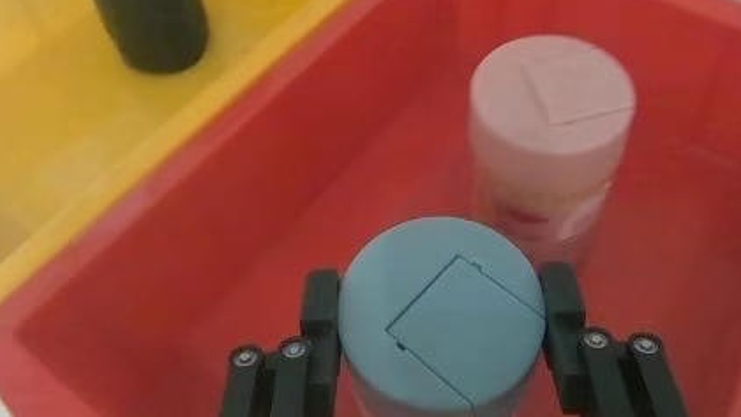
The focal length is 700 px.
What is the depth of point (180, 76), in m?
0.375
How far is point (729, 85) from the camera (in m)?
0.292
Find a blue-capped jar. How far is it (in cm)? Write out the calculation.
Location: (440, 313)
Endpoints: (339, 325), (544, 325)
Size in pixels = 544 − 339 = 205 px
Actual size ≈ 4.5 cm
Distance from the camera = focal length × actual size ÷ size in pixels = 700 × 4.5 ÷ 205 = 15.4 cm
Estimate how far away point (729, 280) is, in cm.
28.2
